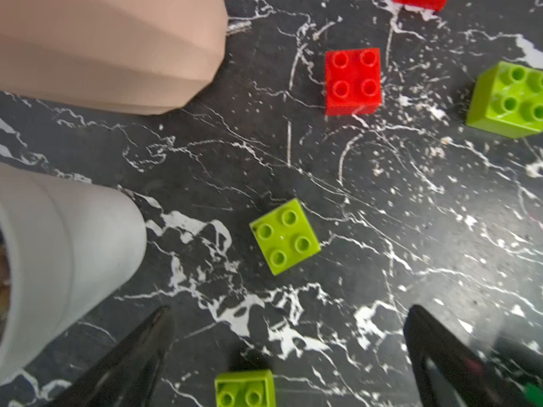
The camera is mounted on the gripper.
Is the lime brick at 245,388 to the left or right of the white pot at 38,254 in the image?

Right

quick depth q: does the white pot at 38,254 need to go farther from the cam or closer to the cam to get to the lime brick at 245,388?

Farther

Up or down in the image: which way must the lime brick at 245,388 move to reach the white pot at 38,254?

Up

